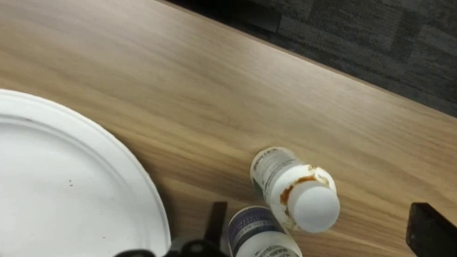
the white plate compared to the bottle located at (x=294, y=185), nearer:
The bottle
width (the bottle located at (x=294, y=185)):
1.5 in
